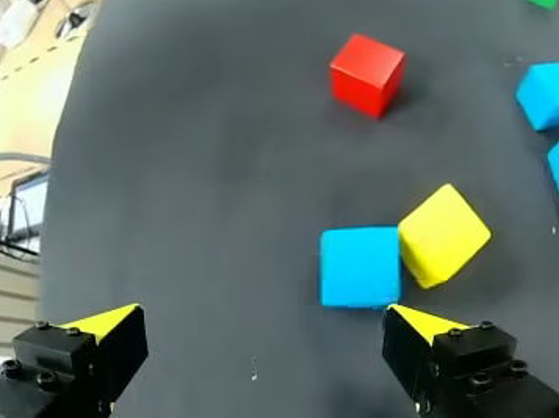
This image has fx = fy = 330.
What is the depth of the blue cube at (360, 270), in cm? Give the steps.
True span: about 3.1 cm
Endpoints: (360, 227), (360, 307)
Apparent span = 307 - 227 = 80 px
Distance = focal length * true span / apparent span = 330 * 3.1 / 80 = 12.8 cm
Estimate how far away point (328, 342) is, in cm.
13.9
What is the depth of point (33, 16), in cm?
188.5
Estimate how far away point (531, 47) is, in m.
0.17
